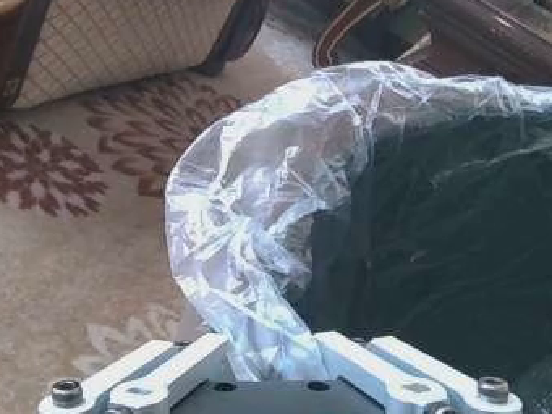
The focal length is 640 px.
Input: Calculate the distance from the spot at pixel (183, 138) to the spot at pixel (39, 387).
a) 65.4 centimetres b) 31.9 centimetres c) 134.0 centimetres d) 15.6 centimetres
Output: a
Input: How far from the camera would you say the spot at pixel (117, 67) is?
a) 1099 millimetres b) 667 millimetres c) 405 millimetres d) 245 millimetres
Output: a
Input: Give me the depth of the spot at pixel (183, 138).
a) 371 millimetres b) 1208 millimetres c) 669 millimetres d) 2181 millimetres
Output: b
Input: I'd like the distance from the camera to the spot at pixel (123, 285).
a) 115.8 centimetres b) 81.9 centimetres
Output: b
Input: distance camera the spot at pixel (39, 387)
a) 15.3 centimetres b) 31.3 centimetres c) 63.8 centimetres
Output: c
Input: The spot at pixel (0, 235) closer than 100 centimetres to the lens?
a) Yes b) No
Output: a
